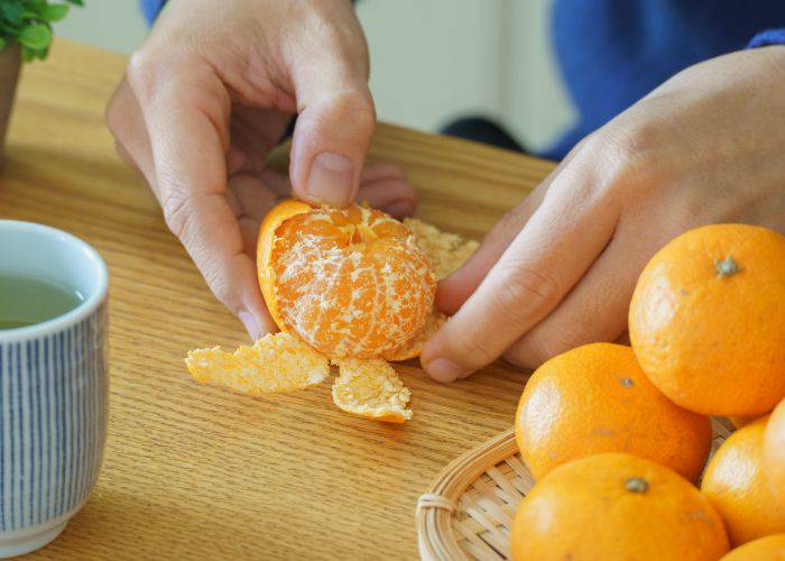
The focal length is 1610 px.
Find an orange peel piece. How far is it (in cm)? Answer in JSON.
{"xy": [260, 366], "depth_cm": 53.9}
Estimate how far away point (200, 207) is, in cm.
58.6
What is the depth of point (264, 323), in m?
0.559
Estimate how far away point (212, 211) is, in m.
0.588
